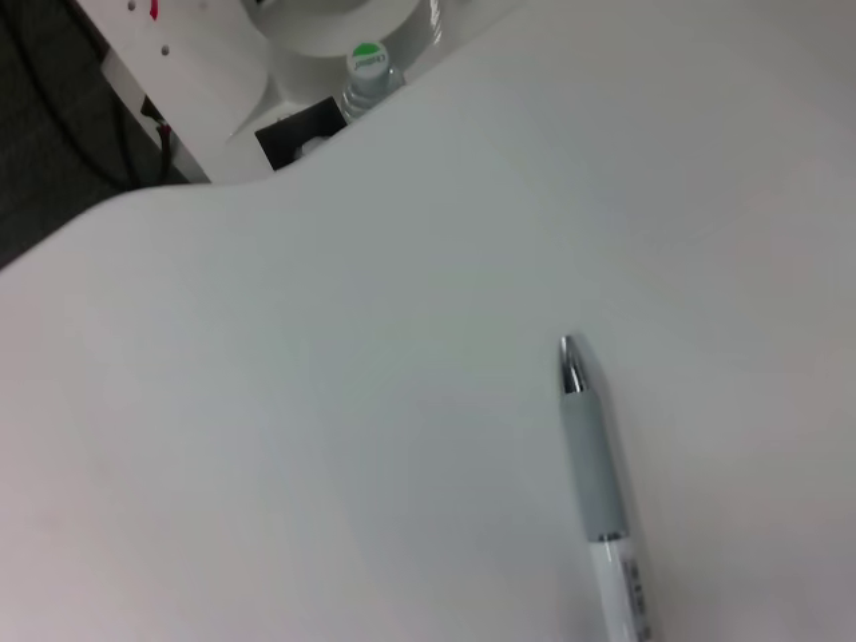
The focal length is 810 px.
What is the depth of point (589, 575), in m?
0.223
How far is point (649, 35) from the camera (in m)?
0.247
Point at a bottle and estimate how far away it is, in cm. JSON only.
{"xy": [372, 74], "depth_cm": 58.7}
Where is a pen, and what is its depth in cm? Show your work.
Pixel: (602, 507)
Edges: (578, 494), (618, 485)
Apparent span = √((618 - 578)² + (494 - 485)²) = 41 px
True span ≈ 1.1 cm
Distance = focal length · true span / apparent span = 810 · 1.1 / 41 = 21.7 cm
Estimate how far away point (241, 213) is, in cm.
23.9
